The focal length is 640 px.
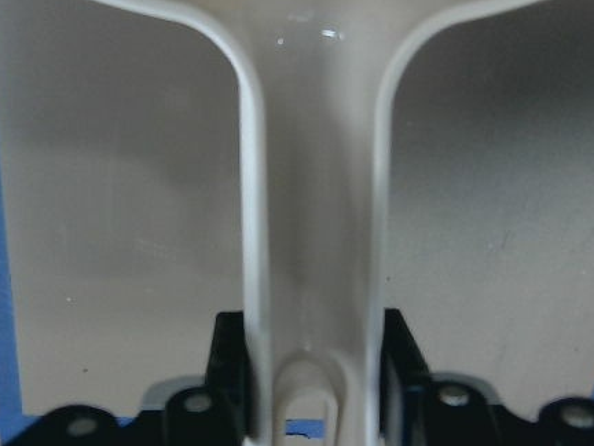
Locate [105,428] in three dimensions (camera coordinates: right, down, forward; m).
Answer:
(-0.031, 0.033, 0.103)

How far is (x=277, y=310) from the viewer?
0.151 m

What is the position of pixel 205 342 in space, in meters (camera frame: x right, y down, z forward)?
(-0.034, 0.044, 0.239)

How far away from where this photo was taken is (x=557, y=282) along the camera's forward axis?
24.6cm

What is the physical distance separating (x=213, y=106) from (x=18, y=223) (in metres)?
0.076

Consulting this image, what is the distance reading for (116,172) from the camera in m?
0.202

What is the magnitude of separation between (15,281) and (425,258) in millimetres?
143

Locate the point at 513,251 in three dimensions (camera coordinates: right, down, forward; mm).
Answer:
(78, 10, 237)

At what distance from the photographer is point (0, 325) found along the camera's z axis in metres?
0.225

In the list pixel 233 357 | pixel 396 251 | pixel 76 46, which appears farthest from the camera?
pixel 396 251

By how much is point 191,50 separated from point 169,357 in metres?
0.116

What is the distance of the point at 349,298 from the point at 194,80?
0.084m

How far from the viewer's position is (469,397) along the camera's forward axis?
11.3 cm

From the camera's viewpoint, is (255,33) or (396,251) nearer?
(255,33)

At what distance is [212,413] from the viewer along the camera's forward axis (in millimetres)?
107

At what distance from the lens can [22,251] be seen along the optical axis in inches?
8.33

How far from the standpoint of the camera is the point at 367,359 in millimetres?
148

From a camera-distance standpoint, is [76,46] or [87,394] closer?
[76,46]

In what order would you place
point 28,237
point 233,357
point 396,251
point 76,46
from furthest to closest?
point 396,251
point 28,237
point 76,46
point 233,357

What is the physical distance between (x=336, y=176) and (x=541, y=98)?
0.095 metres

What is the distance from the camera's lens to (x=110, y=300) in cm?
22.5

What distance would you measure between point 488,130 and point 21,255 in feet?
0.526

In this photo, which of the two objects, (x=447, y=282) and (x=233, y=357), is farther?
(x=447, y=282)
